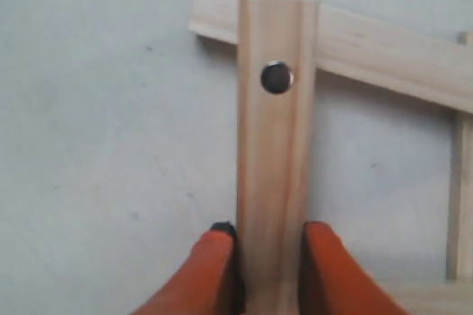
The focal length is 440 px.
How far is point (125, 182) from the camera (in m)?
0.14
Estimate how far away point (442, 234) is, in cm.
15.2
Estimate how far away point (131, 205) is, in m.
0.14
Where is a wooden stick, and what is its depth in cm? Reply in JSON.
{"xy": [276, 28], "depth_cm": 8.9}
